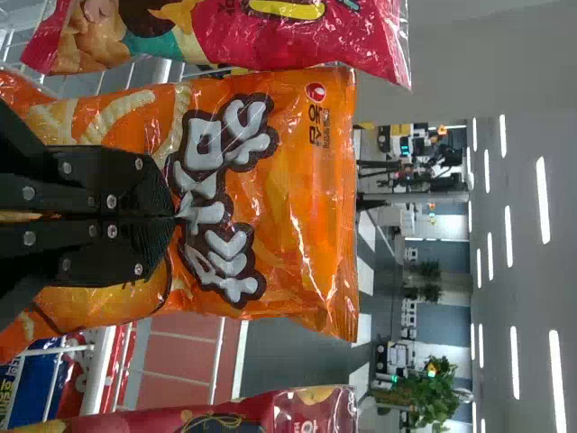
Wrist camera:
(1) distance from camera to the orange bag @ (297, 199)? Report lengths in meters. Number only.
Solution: 0.170
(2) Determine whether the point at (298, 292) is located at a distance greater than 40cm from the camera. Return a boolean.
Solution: False
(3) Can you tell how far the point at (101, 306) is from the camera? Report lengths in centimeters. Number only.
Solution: 15.9
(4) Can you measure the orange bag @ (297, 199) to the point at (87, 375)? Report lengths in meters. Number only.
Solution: 0.210
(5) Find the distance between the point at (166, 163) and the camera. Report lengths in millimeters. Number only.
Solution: 171
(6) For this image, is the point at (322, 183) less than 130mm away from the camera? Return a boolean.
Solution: False
